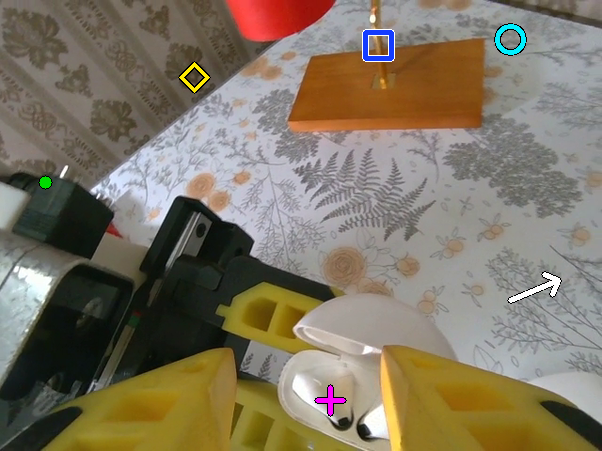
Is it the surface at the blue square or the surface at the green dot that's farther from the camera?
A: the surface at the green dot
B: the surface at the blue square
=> B
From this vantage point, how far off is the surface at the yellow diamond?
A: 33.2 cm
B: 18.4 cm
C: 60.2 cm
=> C
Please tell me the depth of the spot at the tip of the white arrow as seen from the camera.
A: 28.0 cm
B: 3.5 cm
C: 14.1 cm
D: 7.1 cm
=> A
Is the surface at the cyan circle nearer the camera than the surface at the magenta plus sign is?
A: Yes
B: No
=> B
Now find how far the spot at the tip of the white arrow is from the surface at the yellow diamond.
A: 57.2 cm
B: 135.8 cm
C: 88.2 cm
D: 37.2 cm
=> A
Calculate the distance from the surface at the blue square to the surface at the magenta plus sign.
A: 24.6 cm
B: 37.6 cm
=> B
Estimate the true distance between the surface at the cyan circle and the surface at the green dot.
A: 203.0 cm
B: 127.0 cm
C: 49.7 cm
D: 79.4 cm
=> C
